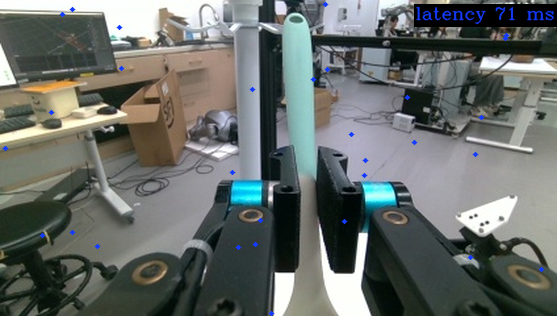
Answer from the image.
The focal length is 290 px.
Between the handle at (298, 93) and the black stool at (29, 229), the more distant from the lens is the black stool.
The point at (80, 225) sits 1.6 meters from the camera.
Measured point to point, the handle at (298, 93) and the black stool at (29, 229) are 1.2 meters apart.
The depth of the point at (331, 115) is 3.8 meters.
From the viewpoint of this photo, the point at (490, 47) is 0.9 meters away.
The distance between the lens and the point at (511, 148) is 2.7 meters.
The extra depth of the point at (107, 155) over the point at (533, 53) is 1.5 meters.
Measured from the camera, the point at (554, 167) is 2.4 meters away.
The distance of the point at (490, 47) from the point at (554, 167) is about 2.2 meters.
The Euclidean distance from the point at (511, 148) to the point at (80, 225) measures 3.6 meters.
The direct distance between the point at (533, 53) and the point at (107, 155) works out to 2.7 meters.
